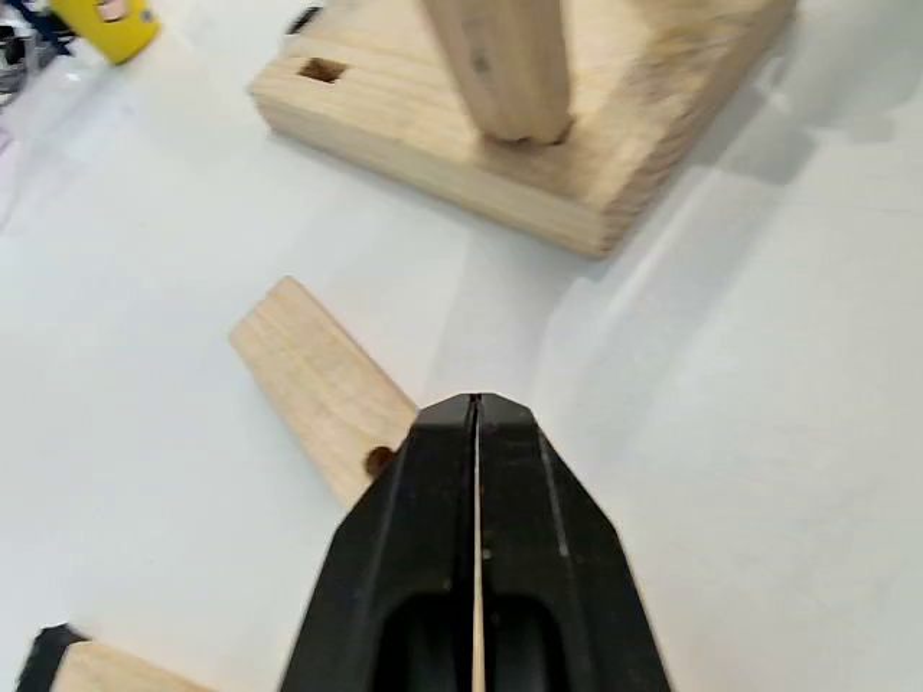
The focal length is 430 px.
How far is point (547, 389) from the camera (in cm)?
14.3
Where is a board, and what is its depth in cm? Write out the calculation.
Pixel: (343, 410)
Opposite edges: (285, 422), (363, 349)
Size in pixels = sqrt((363 - 285)**2 + (422 - 349)**2) = 107 px
True size ~ 3.7 cm
Distance from the camera = focal length * true size / size in pixels = 430 * 3.7 / 107 = 14.9 cm
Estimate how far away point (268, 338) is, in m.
0.175
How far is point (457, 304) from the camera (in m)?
0.168
